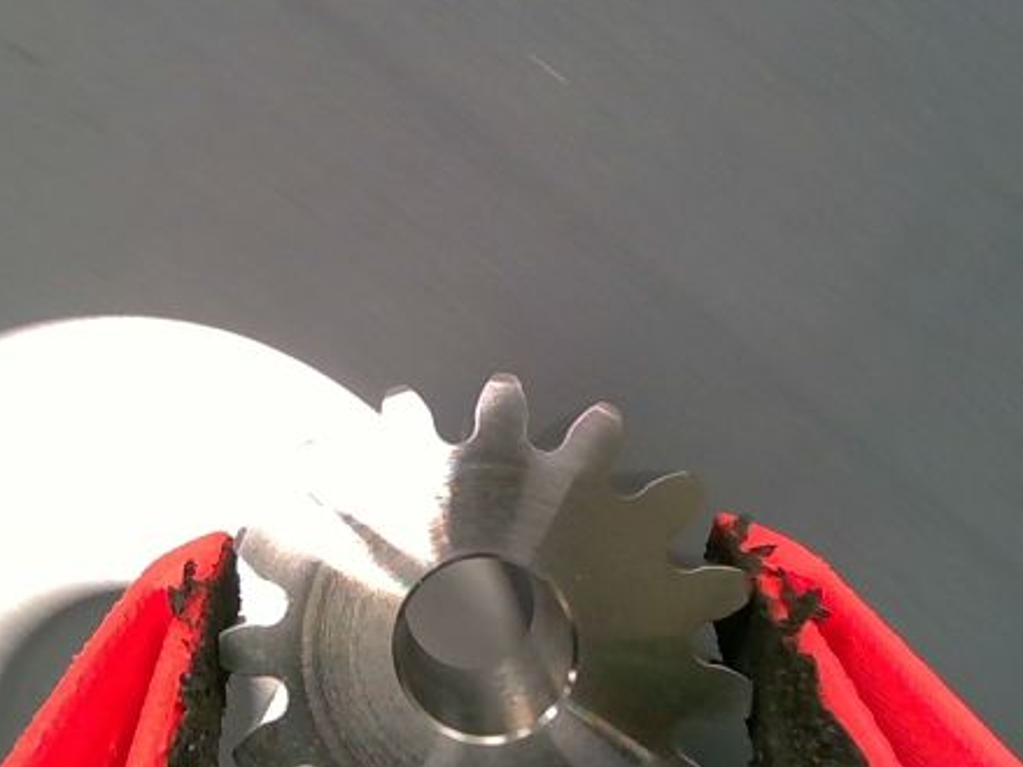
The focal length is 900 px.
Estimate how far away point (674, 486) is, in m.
0.081
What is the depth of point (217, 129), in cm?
17.0
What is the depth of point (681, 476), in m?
0.081
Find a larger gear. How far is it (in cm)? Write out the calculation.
Position in the image: (509, 758)
Edges: (227, 636), (690, 636)
Size in the image = 690 - 227 = 463 px
Real size ~ 4.1 cm
Distance = focal length * real size / size in the image = 900 * 4.1 / 463 = 8.0 cm
